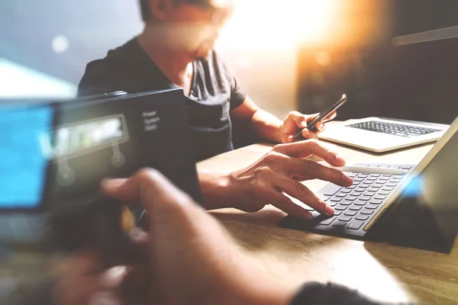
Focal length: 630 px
the man in dark t-shirt @ column 198, row 97 or the laptop keyboard @ column 356, row 200 in front: laptop keyboard
farther from camera (the smartphone @ column 322, row 116 vs the laptop @ column 382, row 133): laptop
